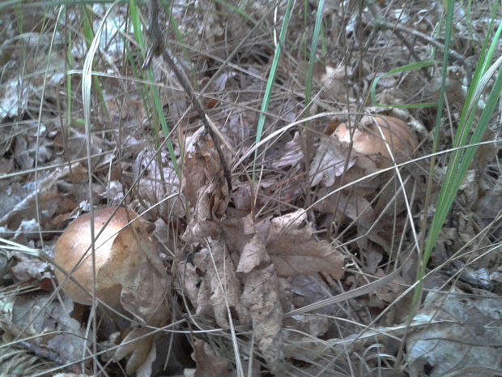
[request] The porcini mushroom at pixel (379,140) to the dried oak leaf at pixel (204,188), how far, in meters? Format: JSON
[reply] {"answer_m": 0.209}
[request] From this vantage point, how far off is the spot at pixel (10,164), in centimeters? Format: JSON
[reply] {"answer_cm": 78.3}
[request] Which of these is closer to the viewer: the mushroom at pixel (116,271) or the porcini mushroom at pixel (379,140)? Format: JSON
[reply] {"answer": "mushroom"}
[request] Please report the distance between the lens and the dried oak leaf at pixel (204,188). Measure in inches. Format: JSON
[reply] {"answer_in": 20.2}
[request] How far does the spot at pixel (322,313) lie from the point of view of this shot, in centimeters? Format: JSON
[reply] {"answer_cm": 55.3}
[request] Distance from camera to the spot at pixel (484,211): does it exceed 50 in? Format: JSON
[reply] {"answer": false}
